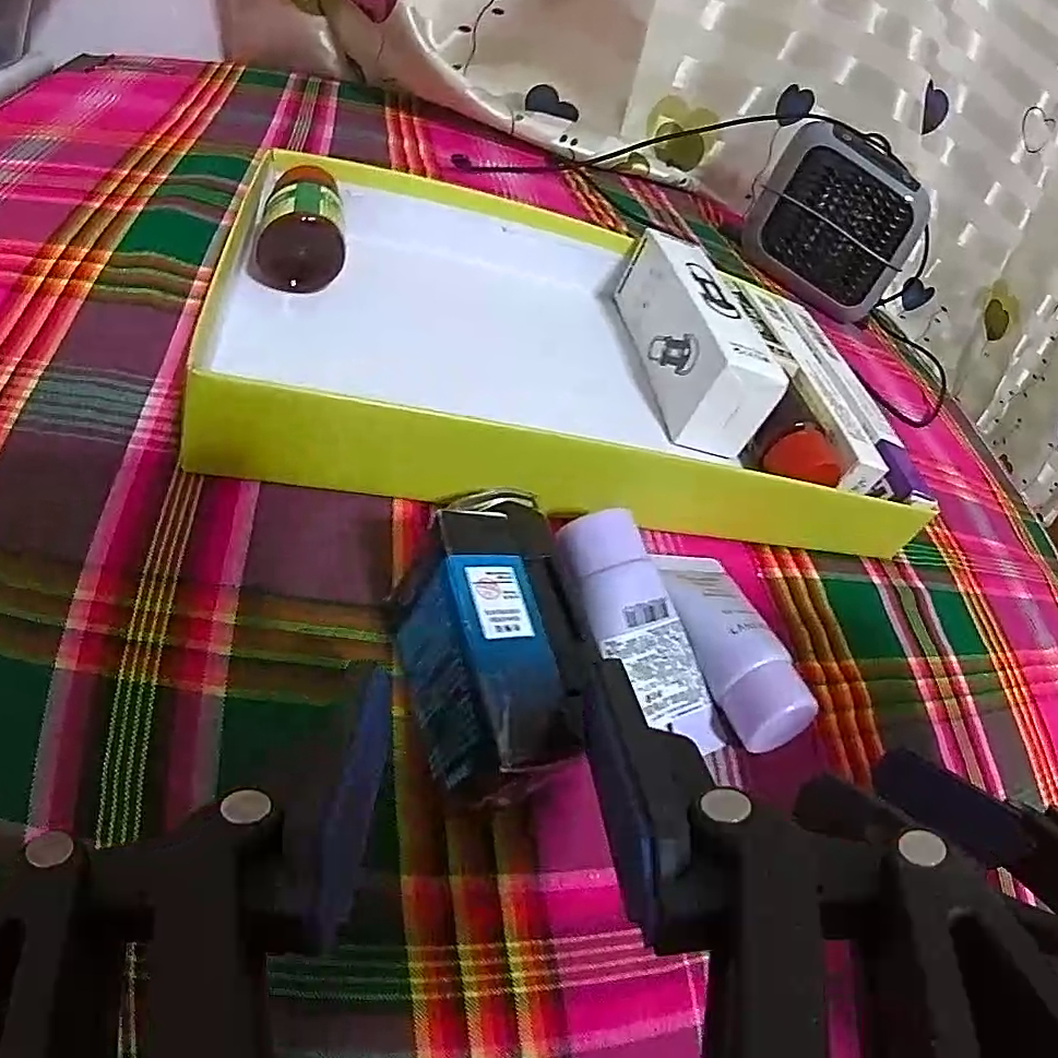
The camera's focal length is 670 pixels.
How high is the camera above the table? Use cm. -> 13.5 cm.
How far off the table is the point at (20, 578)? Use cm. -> 0.0 cm.
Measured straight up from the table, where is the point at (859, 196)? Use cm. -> 9.4 cm.
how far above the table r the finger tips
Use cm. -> 2.2 cm.
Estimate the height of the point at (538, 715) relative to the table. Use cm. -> 3.5 cm.
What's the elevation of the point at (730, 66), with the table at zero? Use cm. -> 12.6 cm.
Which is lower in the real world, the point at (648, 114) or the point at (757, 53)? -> The point at (648, 114).
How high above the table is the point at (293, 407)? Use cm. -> 2.9 cm.
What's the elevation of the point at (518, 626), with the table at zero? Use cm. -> 3.7 cm.
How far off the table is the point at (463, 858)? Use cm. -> 0.0 cm.
